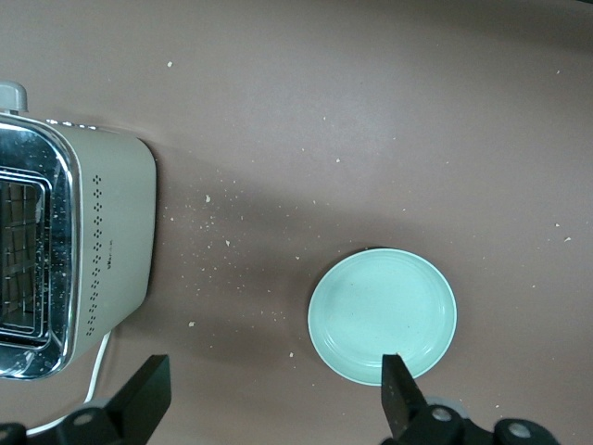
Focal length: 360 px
If the photo were rotated a quarter turn counterclockwise, would the toaster end up nearer the bottom or top?
Answer:
bottom
Gripper yanks the toaster sideways, camera view: which way does it go, right or left?
Answer:
right
